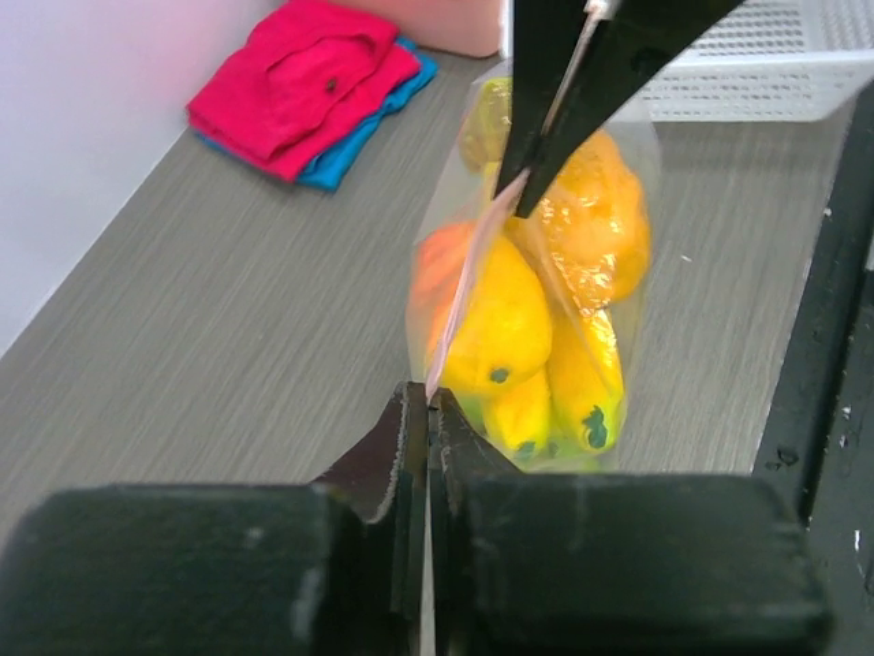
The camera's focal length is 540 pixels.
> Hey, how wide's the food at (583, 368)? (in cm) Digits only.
3
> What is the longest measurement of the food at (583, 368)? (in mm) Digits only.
56
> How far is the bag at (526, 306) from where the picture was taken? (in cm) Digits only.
21
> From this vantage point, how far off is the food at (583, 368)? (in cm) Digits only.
22
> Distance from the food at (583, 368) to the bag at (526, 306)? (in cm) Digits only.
4
